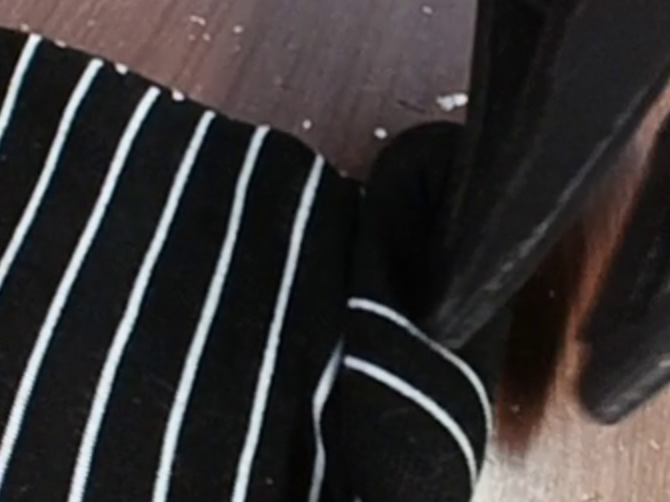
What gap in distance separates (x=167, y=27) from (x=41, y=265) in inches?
2.46

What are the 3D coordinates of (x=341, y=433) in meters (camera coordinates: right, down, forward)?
(0.001, 0.027, 0.098)

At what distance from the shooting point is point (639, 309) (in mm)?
99

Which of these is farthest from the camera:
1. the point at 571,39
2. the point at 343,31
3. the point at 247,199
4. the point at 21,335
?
the point at 343,31

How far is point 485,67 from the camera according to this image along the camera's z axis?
0.351 ft

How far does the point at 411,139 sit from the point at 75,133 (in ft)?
0.213

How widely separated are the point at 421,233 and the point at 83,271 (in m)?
0.058

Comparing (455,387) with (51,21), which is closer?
(455,387)

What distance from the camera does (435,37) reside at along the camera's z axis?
15.7 centimetres

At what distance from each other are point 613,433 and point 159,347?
86mm

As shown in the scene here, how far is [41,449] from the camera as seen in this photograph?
0.300 feet

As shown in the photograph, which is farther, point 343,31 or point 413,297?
point 343,31

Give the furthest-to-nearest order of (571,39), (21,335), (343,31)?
(343,31), (21,335), (571,39)

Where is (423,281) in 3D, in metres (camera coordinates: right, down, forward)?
(0.014, 0.005, 0.107)

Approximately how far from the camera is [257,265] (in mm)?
112

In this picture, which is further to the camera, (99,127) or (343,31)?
(343,31)

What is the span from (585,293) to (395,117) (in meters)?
0.055

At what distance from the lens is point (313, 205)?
0.393 feet

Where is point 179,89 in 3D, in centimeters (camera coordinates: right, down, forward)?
(-3.2, -3.2, 13.1)

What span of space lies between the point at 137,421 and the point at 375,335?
39 millimetres

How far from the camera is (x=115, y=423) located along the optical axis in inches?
3.77

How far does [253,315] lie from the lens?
0.356 feet

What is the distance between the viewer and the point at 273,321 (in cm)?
10.9
